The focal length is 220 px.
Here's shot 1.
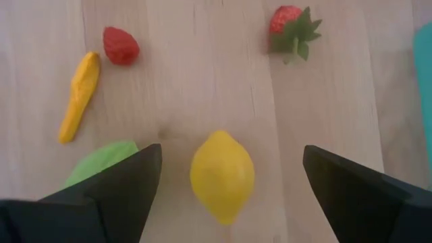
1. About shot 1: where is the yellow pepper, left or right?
left
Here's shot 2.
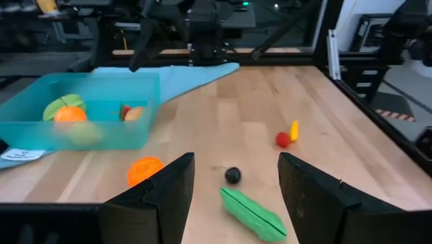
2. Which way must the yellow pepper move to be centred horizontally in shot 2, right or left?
left
